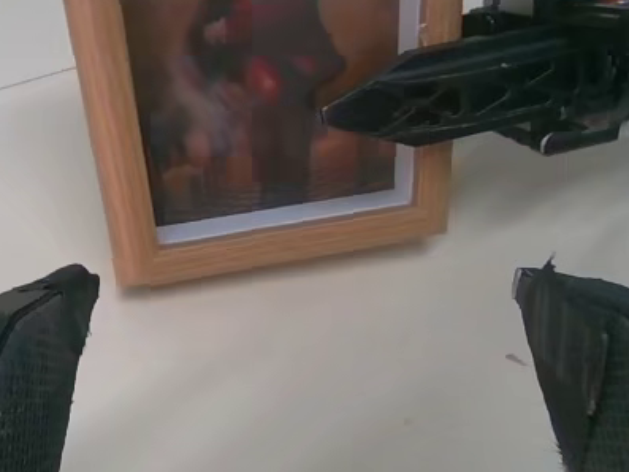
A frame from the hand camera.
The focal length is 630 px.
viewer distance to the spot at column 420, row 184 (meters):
0.218
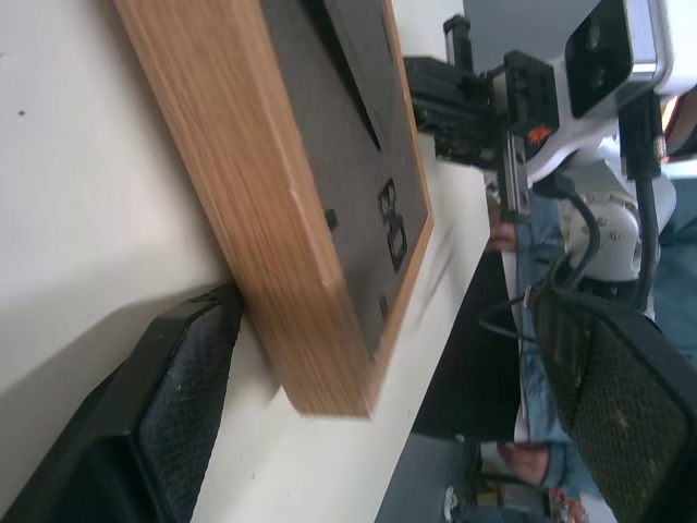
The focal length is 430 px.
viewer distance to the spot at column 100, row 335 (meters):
0.077
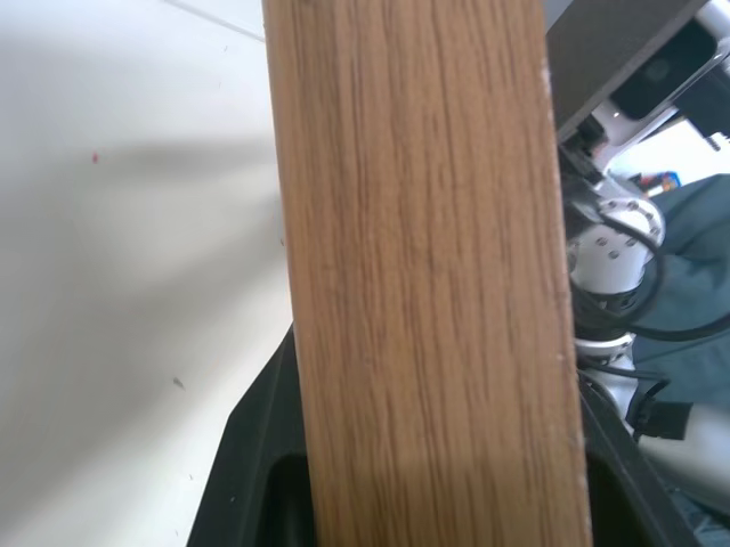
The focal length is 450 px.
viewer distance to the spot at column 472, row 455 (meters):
0.056
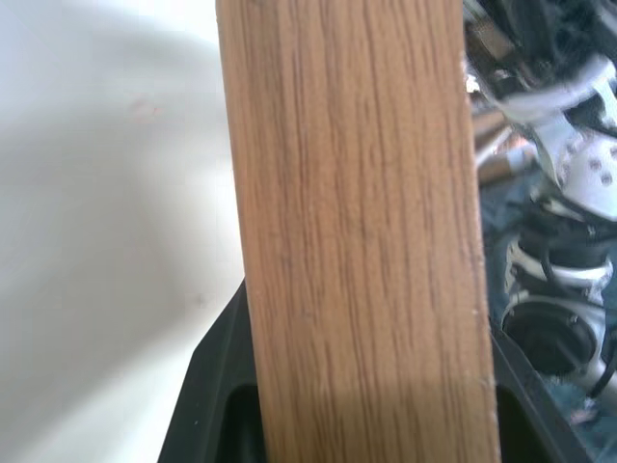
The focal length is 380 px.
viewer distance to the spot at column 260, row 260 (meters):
0.059
